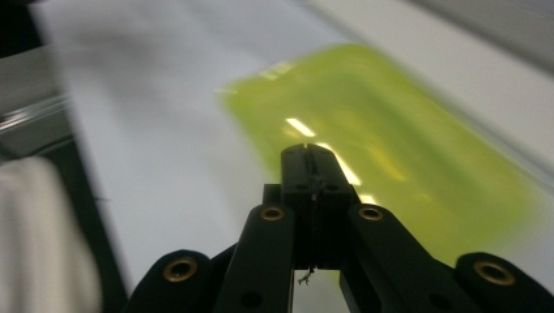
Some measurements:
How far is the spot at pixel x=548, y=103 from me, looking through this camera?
209 millimeters
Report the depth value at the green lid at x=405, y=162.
200 millimeters
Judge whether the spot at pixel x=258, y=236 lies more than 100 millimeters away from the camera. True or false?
false
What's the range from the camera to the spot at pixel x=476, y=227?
174 millimeters
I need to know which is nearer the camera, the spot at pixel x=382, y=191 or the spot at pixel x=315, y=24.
the spot at pixel x=382, y=191
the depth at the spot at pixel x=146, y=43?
293 millimeters
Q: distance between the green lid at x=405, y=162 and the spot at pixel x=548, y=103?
118 millimeters
